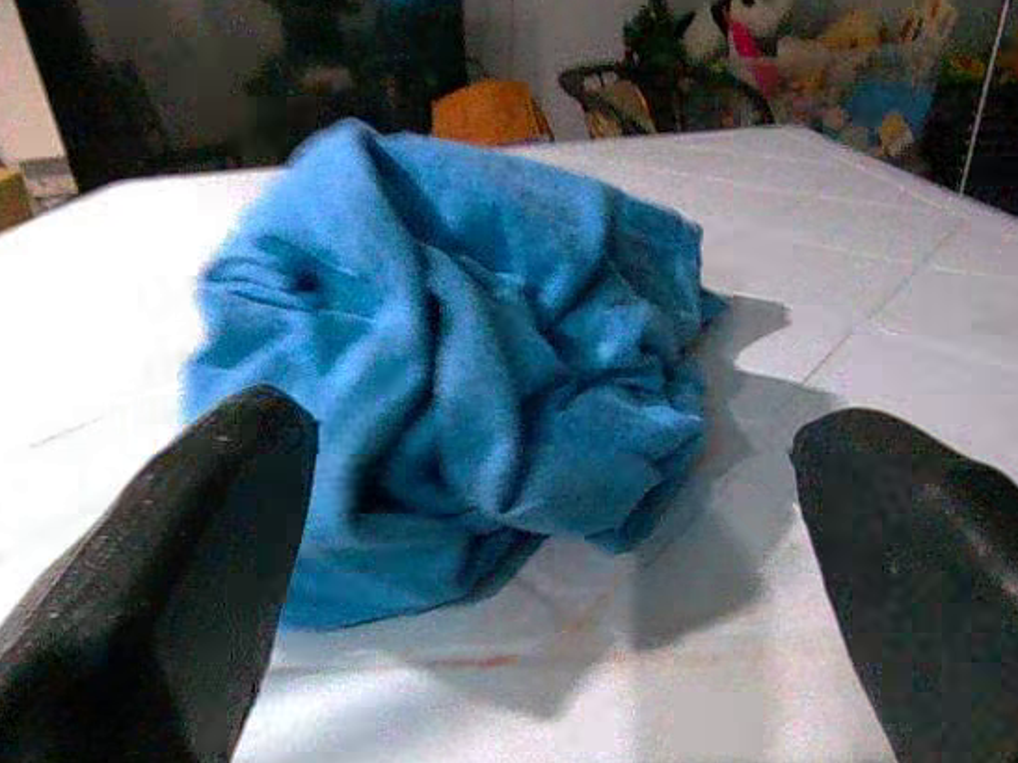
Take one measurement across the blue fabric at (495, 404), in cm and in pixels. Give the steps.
True size ≈ 15.0 cm
Endpoints: (198, 352), (700, 440)
Size in pixels = √((700 - 198)² + (440 - 352)²) = 510 px
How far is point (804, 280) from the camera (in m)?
0.390
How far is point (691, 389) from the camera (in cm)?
21.8
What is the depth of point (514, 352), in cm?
18.1
